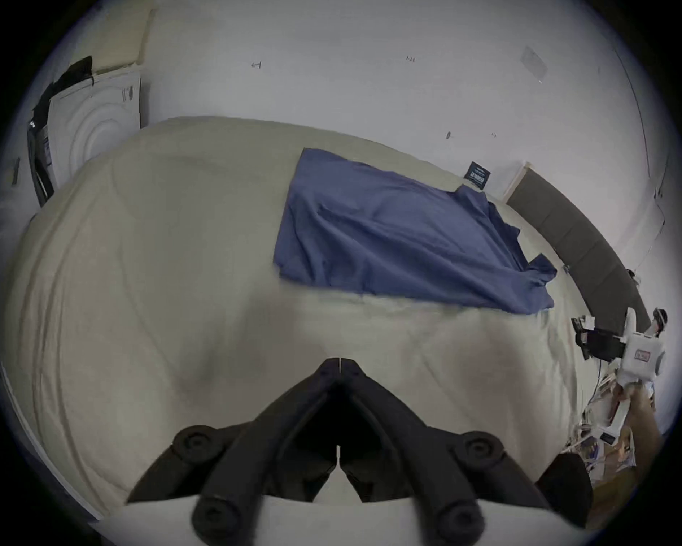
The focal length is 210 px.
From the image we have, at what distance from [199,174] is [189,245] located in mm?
178

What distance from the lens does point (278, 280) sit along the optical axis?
0.593 feet

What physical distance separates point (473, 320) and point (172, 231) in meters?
0.378

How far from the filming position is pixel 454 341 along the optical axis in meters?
0.195

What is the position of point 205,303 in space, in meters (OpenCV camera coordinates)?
(-0.112, 0.025, 0.144)

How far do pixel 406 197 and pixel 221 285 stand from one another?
353mm

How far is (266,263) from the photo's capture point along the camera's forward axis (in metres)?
0.187

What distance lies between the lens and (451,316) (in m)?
0.217

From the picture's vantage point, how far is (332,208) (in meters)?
0.269

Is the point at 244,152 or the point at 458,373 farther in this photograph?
the point at 244,152

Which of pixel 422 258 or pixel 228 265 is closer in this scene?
pixel 228 265

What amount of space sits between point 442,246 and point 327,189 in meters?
0.200

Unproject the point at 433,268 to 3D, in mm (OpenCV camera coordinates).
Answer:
(123, -6, 254)

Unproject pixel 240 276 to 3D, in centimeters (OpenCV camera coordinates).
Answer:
(-9.0, 0.3, 17.0)

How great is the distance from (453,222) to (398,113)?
737 millimetres

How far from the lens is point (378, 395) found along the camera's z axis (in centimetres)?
7.1

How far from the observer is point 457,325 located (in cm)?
21.1

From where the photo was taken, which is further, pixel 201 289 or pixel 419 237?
pixel 419 237

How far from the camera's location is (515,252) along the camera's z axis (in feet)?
1.305

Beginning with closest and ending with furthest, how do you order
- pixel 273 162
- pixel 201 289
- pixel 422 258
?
1. pixel 201 289
2. pixel 422 258
3. pixel 273 162

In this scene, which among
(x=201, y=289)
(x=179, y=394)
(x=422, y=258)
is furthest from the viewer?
(x=422, y=258)

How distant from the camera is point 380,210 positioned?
31.1 centimetres

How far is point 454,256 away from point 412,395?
0.718 feet
